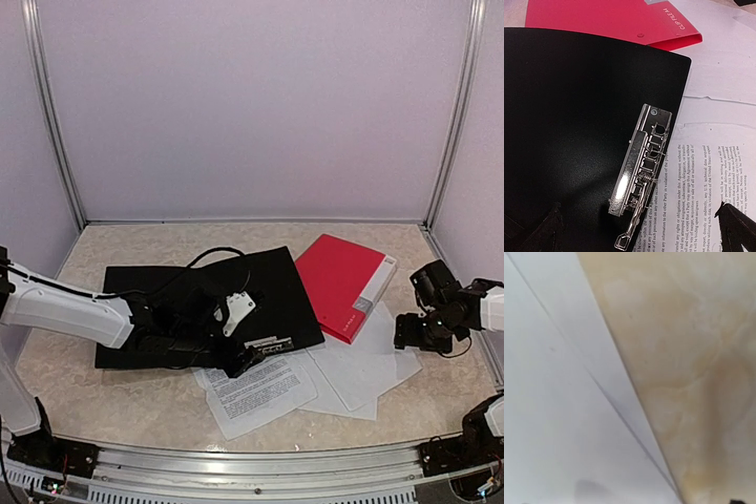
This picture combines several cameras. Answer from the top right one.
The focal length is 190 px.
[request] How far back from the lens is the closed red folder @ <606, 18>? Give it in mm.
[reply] roughly 232 millimetres
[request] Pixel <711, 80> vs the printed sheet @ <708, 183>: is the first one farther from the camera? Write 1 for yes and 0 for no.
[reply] 1
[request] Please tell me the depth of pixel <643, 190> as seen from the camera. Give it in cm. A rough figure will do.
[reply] roughly 15 centimetres
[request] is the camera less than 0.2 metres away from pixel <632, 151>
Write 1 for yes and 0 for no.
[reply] 1
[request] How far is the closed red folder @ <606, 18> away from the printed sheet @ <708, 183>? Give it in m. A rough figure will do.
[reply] roughly 0.25 metres
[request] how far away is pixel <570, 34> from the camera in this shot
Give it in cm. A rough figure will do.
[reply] roughly 21 centimetres
